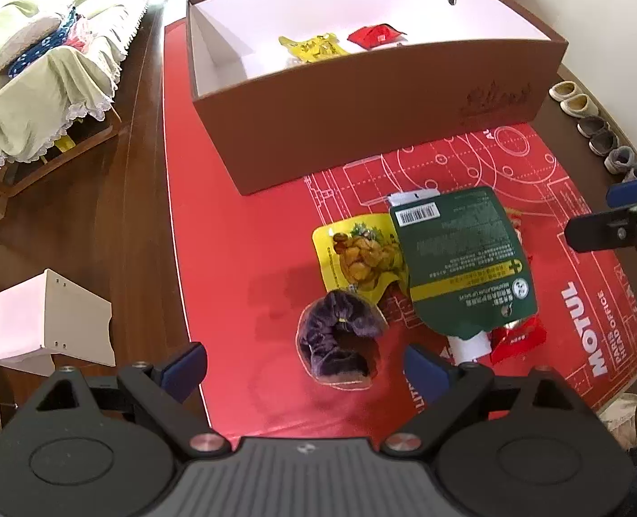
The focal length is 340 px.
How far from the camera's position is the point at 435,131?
29.1 cm

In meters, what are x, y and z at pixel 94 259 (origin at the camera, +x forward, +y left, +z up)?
(1.056, 0.839, 0.001)

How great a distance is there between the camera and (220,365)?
0.242 metres

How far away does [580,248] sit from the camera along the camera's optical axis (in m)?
0.135

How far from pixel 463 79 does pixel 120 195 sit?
131.0 cm

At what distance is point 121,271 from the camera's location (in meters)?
1.025

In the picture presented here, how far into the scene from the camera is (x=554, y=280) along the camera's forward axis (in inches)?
9.36

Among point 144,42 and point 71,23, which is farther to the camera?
point 144,42

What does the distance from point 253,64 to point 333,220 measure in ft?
0.861

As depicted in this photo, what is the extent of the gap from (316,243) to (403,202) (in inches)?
3.03

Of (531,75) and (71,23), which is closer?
(531,75)

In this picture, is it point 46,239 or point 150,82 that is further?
point 150,82

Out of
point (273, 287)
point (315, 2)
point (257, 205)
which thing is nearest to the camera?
point (273, 287)

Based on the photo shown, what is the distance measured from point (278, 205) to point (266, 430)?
0.187 meters

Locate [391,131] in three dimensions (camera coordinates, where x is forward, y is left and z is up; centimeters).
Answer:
(27.6, -6.5, 11.2)

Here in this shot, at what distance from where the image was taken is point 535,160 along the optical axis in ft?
0.946

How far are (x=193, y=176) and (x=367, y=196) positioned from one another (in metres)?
0.176

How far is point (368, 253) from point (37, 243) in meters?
1.581

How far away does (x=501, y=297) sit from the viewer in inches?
8.00

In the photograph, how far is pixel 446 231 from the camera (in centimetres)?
23.2

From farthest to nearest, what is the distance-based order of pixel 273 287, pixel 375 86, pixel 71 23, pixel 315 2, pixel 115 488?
pixel 71 23 > pixel 315 2 > pixel 273 287 > pixel 375 86 > pixel 115 488

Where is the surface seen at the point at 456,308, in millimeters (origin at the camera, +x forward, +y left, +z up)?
(207, -91, -33)

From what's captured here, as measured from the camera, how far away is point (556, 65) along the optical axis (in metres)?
0.229
